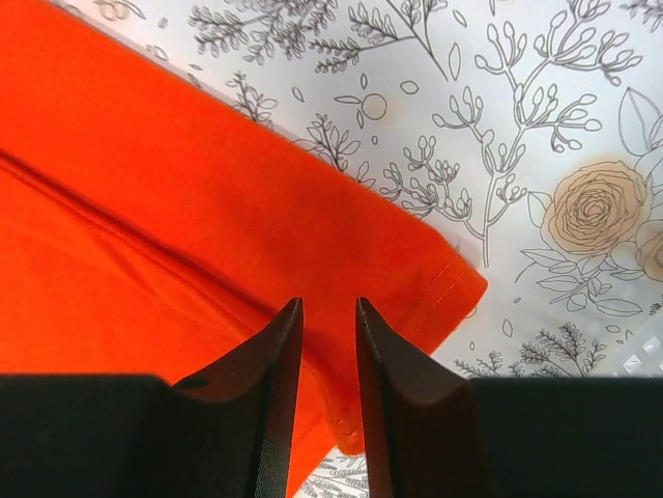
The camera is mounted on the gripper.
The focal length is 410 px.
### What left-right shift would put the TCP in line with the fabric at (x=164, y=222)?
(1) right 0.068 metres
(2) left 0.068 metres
(2)

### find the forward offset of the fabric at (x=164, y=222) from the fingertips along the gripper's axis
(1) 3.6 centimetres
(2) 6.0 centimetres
(1)

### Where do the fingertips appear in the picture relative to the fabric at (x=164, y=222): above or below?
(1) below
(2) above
(1)

